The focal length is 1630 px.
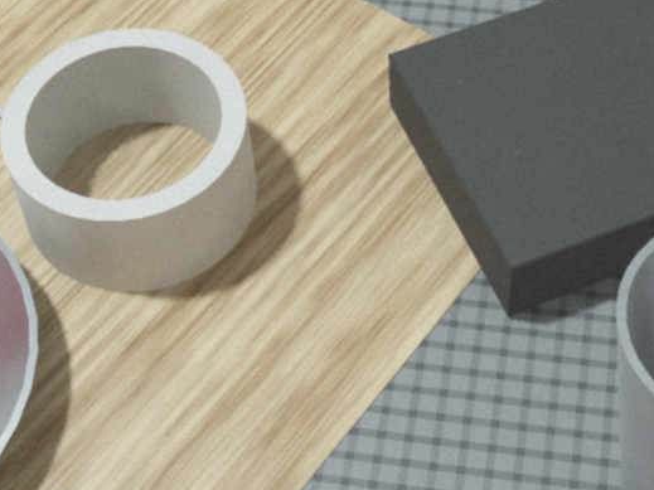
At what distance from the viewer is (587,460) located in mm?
588

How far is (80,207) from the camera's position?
0.603m

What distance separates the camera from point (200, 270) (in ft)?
2.099

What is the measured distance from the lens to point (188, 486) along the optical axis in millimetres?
589

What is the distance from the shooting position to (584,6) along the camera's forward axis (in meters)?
0.665

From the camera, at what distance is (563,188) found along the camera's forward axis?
2.014ft
